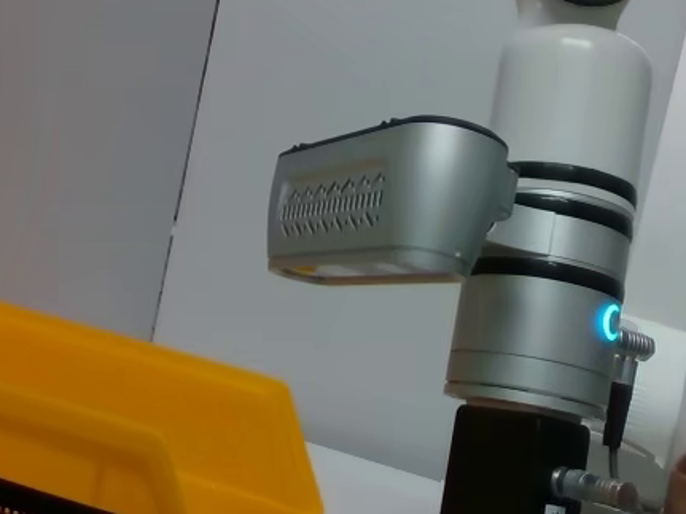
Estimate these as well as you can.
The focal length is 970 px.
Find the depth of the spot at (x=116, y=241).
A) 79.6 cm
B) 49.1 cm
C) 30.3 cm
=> A)
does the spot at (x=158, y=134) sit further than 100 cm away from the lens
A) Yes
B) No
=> B)
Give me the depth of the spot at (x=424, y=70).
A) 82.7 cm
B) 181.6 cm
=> A)
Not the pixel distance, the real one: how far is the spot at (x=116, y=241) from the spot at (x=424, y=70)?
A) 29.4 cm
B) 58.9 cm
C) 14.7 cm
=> A)
